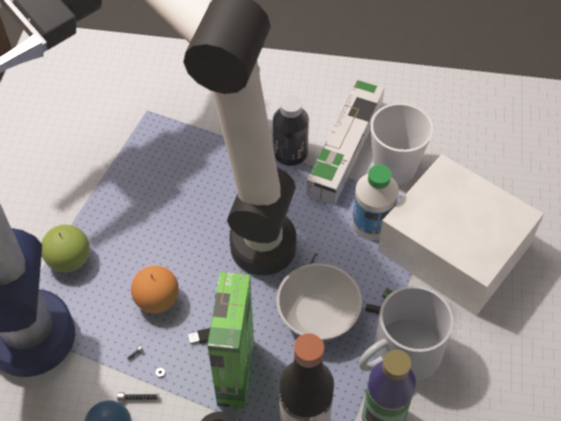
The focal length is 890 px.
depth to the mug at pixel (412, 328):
1157 millimetres
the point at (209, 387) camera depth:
1117 millimetres
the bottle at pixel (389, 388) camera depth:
975 millimetres
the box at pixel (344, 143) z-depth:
1286 millimetres
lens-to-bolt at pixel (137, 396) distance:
1102 millimetres
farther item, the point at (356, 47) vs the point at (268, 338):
the point at (356, 47)
